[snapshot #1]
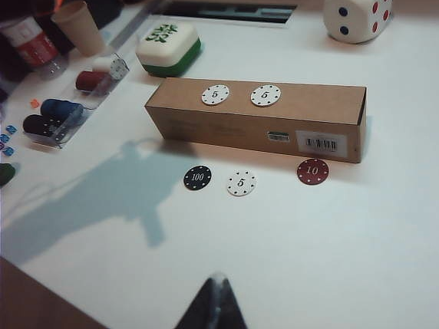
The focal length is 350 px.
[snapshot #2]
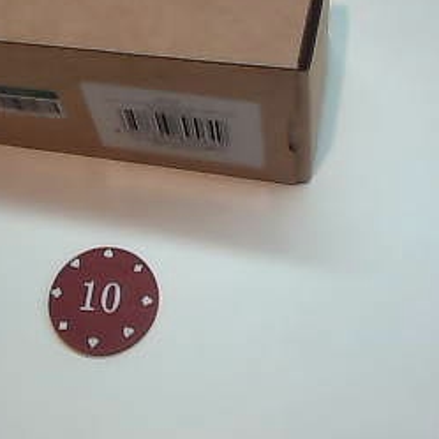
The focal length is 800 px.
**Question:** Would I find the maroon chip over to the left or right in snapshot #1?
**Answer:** right

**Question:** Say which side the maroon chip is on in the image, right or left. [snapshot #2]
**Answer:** left

